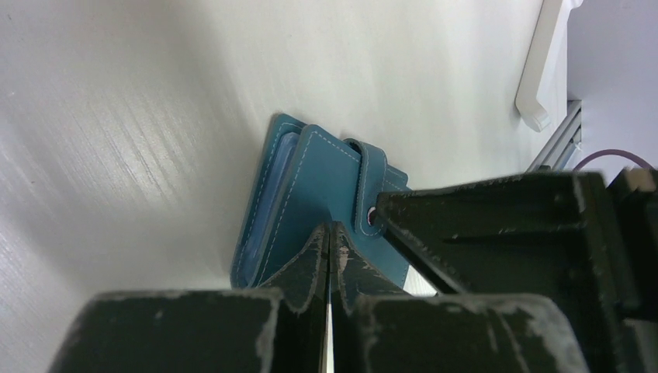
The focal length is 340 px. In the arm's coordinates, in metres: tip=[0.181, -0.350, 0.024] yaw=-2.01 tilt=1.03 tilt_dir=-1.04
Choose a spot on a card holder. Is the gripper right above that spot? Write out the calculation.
Card holder: at (320, 182)
Spot straight below the gripper: (303, 223)
Offset right in the image: about -0.004 m
Offset up in the image: about 0.021 m
Image right, in the arm's axes = (cos(yaw), sin(yaw)) = (cos(-2.01), sin(-2.01)) = (-0.425, -0.905)
Image up, in the arm's axes = (-sin(yaw), cos(yaw)) = (0.905, -0.425)
Move = offset right * image right + offset up * image up = -0.004 * (-0.425, -0.905) + 0.021 * (0.905, -0.425) = (0.021, -0.005) m
Target = tip + move = (0.181, -0.350) + (0.021, -0.005) = (0.202, -0.355) m
Distance to move = sqrt(0.021^2 + (-0.005)^2) = 0.022 m
Lined up (within 0.02 m)? 0.022 >= 0.02, so no
